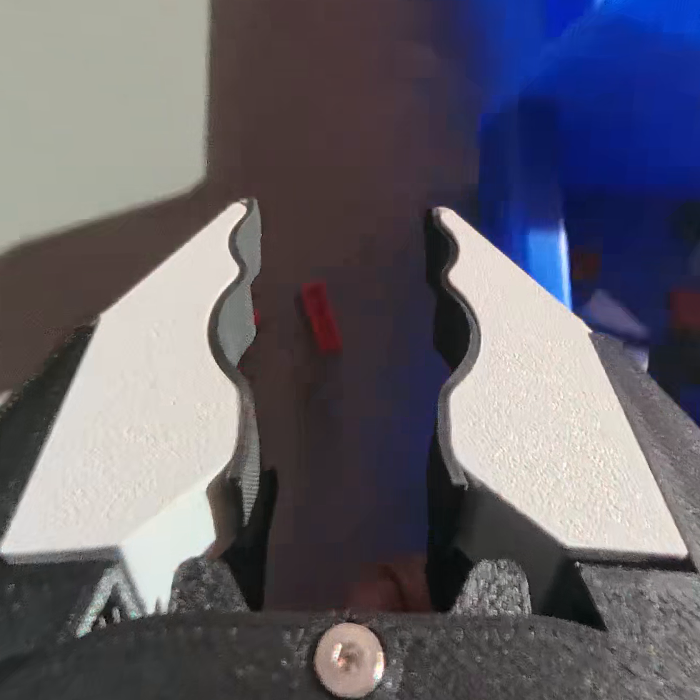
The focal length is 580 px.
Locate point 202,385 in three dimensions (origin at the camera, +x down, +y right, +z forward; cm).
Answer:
(0.4, -2.1, 8.5)

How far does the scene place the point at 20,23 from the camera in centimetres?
18.6

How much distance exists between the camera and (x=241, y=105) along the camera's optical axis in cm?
19.8

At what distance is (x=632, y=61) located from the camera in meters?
0.14

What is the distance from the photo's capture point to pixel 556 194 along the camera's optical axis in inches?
6.25

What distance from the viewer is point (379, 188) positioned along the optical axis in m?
0.20

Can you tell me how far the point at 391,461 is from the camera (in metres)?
0.20

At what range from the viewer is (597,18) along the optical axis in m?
0.13

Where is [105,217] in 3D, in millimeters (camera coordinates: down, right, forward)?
(-46, -81, 185)

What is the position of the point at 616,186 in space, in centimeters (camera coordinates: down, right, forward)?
(-6.4, 10.2, 21.1)

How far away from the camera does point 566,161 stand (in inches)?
7.67

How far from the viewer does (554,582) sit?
69mm
